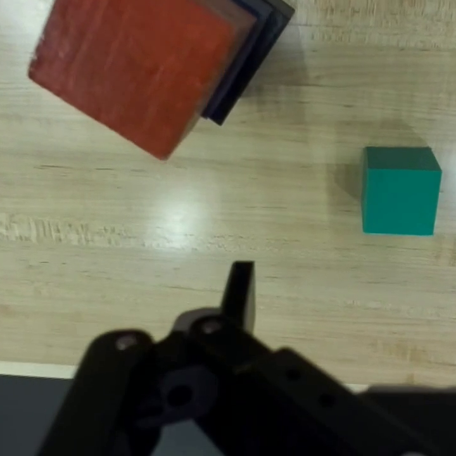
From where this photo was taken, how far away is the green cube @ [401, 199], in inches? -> 11.3
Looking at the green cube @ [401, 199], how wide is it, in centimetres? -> 4.6
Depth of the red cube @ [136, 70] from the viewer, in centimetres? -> 14.0
